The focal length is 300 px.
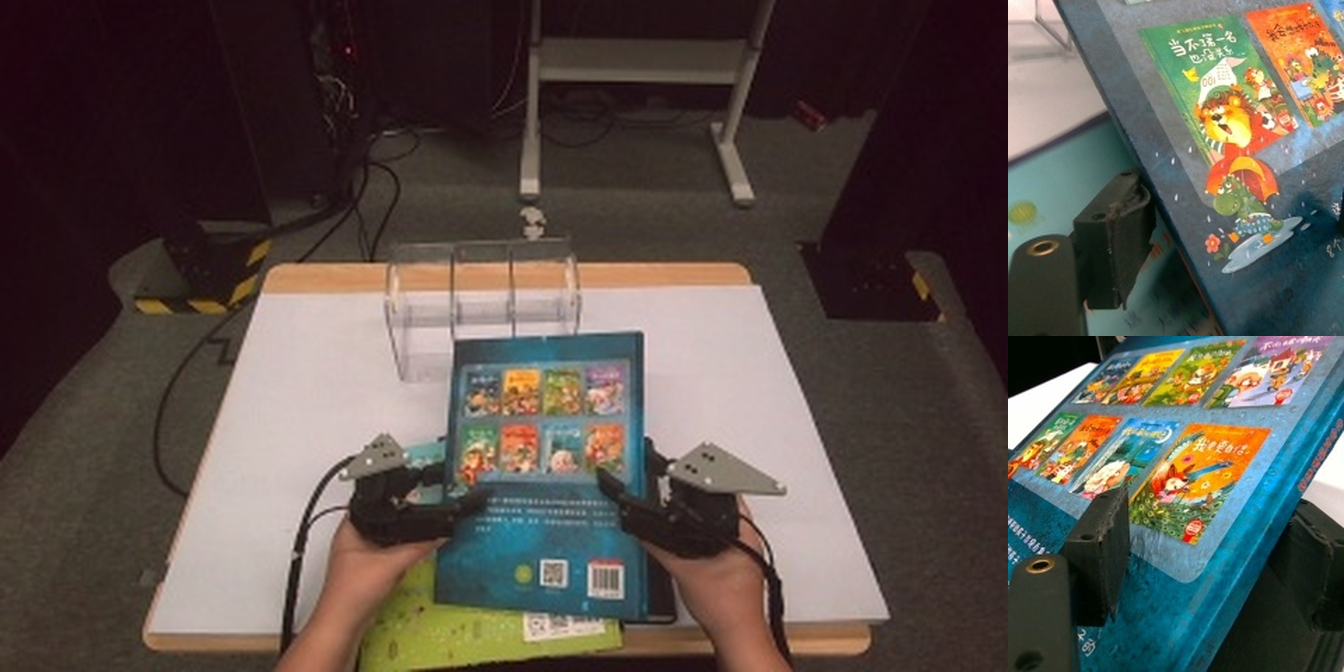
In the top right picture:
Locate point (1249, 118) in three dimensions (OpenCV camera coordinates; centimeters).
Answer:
(2.9, -2.0, 11.8)

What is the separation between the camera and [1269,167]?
4.96 inches

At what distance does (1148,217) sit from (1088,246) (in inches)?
0.81

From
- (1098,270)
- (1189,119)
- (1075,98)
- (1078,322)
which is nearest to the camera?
(1078,322)

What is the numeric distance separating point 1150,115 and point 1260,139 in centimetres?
5.2

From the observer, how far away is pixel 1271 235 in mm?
118

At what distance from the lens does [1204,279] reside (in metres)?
0.085

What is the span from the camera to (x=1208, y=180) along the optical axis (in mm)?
96

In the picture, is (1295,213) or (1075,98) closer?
(1295,213)

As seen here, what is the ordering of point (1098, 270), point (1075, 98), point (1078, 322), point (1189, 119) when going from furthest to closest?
point (1075, 98) > point (1189, 119) > point (1098, 270) > point (1078, 322)

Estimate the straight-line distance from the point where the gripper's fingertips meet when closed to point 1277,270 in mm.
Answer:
36

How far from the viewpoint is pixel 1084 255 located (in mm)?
70

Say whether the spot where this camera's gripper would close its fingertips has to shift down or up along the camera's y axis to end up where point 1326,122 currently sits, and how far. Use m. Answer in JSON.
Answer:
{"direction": "up", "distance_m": 0.029}

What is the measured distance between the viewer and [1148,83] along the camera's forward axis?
0.320ft

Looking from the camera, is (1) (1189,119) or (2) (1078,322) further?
(1) (1189,119)

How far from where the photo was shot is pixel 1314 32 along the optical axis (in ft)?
0.501

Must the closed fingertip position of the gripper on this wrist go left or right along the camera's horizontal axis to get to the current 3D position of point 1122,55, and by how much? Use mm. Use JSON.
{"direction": "left", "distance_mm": 42}

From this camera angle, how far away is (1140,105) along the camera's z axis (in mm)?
96

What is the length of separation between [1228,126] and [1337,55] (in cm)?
9.2

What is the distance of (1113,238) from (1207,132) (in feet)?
0.164

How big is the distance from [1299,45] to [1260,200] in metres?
0.084

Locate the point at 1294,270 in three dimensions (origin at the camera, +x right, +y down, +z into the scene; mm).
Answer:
(44, 39, 109)

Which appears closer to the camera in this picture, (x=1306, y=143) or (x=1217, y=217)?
(x=1217, y=217)

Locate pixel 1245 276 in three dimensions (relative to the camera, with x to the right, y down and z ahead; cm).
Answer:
(2.6, 4.0, 11.0)

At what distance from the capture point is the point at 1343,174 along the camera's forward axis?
0.439 ft

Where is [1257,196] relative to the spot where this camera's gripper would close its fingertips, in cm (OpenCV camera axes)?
(0.8, 0.4, 1.1)
